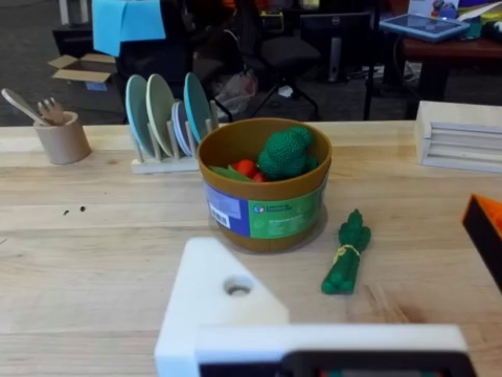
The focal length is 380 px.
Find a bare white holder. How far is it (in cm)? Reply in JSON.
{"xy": [146, 163], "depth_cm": 53.5}
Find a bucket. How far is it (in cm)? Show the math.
Location: (265, 213)
Opposite edges: (205, 184), (324, 184)
Size in the image = 324 − 205 = 119 px
Actual size ≈ 11.6 cm
Distance from the camera = focal length × actual size / size in the image = 380 × 11.6 / 119 = 37.0 cm
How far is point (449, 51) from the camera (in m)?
1.387
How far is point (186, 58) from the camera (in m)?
1.905
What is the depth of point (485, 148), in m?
0.538
